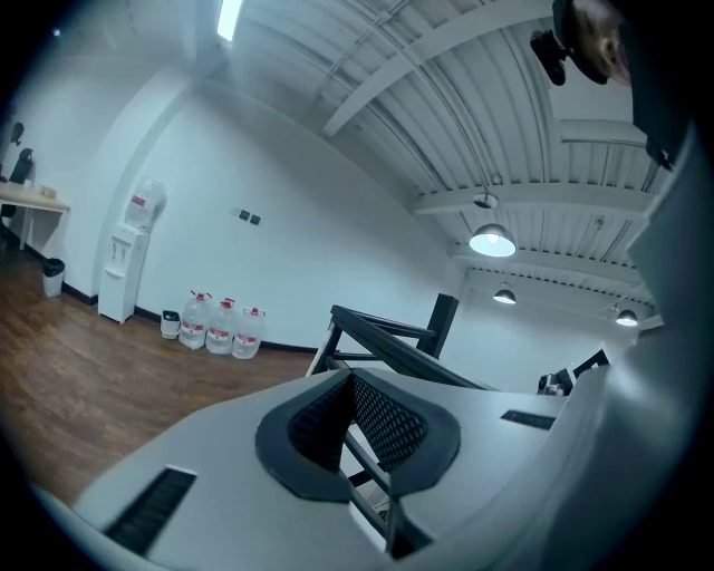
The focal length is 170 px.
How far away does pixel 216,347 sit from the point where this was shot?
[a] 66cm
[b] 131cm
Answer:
[b] 131cm
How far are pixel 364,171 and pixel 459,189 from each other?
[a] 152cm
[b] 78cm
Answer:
[a] 152cm
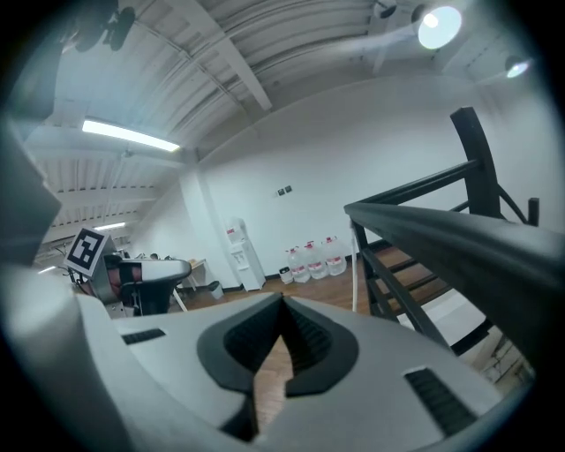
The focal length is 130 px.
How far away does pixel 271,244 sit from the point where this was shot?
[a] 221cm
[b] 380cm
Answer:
[a] 221cm
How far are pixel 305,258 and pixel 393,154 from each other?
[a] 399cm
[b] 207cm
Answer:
[b] 207cm
